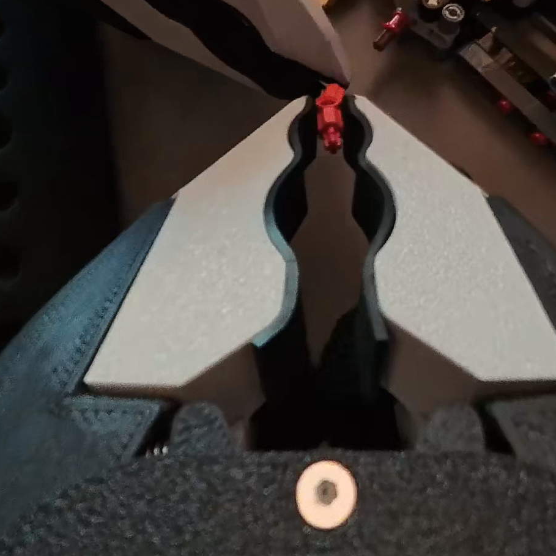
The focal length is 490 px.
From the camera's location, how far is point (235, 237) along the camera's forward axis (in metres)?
0.09

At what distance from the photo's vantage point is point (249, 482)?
2.29 inches

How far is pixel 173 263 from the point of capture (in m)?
0.09

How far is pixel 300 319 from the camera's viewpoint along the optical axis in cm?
15.8

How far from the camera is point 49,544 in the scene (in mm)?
57

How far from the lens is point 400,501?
0.06 m

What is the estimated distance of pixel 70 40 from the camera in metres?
0.17
